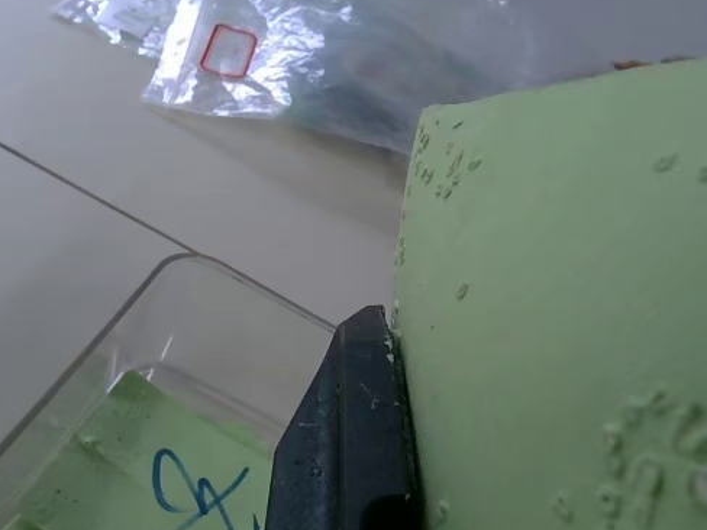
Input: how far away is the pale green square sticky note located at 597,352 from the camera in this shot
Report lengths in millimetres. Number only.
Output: 50
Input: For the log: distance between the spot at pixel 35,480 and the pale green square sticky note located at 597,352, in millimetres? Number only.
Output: 148
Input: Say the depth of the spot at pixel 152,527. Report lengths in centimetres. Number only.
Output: 14.2
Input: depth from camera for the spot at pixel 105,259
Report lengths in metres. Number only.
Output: 0.224
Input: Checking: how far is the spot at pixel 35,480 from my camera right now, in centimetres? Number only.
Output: 14.3
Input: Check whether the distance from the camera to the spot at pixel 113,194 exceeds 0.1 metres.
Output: yep
